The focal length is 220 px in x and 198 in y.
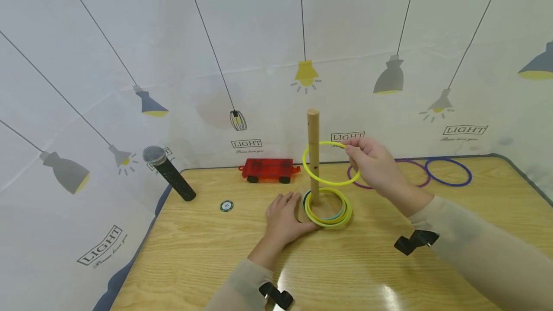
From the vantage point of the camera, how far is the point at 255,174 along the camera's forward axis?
66.7cm

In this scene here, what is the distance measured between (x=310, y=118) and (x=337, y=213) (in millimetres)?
326

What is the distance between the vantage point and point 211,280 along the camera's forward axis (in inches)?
19.10

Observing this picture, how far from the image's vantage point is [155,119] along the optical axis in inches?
23.28

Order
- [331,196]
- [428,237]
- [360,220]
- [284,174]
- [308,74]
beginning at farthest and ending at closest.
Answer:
[284,174], [331,196], [360,220], [308,74], [428,237]

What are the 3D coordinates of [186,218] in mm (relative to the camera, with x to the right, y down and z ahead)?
(-255, 198, 616)

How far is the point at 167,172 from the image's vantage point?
56.0cm

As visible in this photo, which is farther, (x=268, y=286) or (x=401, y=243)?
(x=268, y=286)

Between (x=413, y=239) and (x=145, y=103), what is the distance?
0.662 m

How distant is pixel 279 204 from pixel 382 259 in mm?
265

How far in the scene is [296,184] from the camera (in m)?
0.644

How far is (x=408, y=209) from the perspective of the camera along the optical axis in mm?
351

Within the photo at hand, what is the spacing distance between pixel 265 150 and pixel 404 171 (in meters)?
0.406

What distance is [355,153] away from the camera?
402 mm

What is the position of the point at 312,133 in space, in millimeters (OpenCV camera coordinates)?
(62, -42, 369)

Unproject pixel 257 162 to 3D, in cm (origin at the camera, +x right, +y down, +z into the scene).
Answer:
(-5.9, 2.3, 69.2)

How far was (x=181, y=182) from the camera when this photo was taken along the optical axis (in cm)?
60.8

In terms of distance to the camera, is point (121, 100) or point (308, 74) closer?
point (308, 74)

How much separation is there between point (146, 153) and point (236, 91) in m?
0.269

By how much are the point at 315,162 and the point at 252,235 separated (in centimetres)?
27.8

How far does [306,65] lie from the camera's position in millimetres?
467

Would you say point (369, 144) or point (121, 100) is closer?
point (369, 144)

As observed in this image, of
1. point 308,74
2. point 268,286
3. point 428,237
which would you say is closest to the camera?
point 428,237
